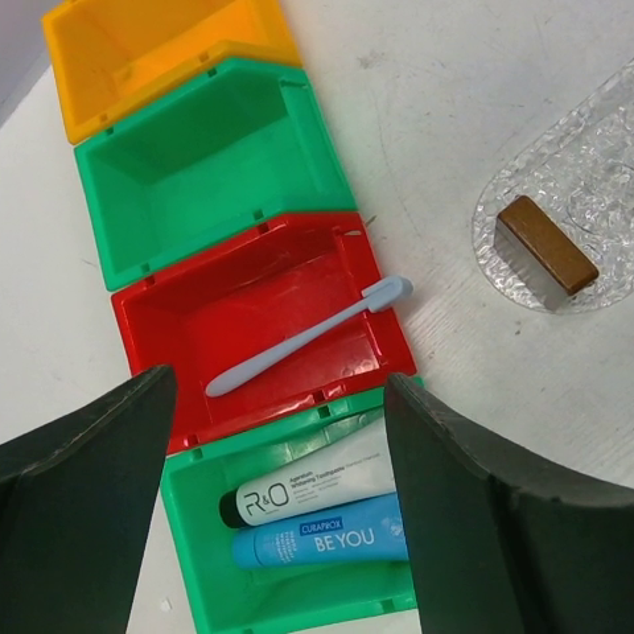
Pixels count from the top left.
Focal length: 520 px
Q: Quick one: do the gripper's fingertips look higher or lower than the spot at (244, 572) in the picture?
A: higher
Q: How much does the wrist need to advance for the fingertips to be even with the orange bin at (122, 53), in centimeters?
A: about 39.4cm
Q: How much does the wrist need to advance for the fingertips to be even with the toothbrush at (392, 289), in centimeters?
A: about 13.9cm
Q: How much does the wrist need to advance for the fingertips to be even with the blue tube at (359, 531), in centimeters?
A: about 2.5cm
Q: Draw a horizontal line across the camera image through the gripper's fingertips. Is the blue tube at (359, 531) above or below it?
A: below
